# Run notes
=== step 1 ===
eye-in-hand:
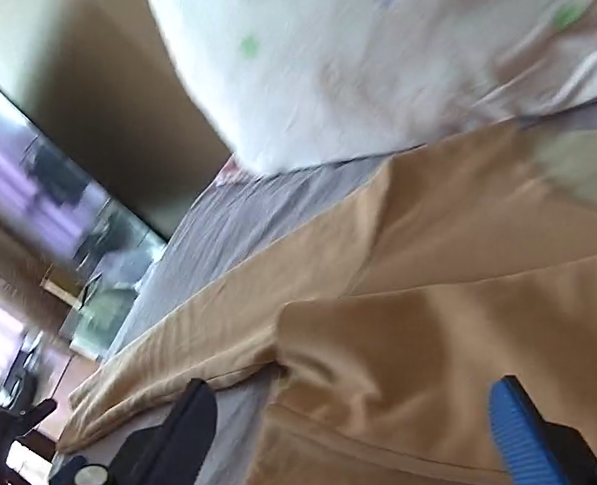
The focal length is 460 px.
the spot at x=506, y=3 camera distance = 22.3 cm.
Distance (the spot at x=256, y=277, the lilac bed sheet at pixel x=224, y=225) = 13.9 cm.
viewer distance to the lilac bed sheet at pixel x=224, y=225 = 50.3 cm.
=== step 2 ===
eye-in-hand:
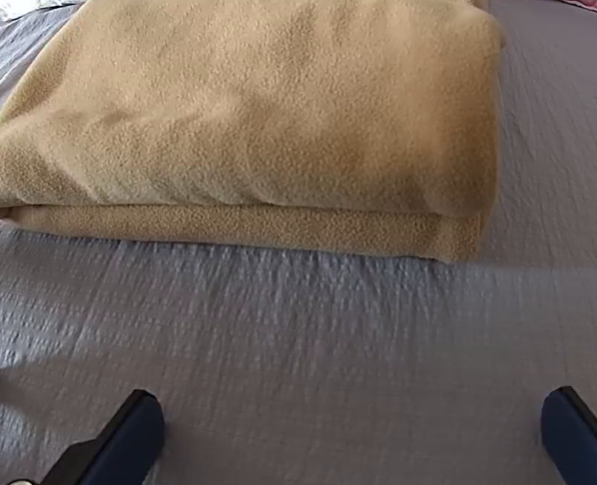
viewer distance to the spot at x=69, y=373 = 12.7 cm.
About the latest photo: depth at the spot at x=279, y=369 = 12.2 cm.
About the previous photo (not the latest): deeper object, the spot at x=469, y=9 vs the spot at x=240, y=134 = The spot at x=240, y=134.
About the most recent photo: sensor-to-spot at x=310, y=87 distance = 11.5 cm.
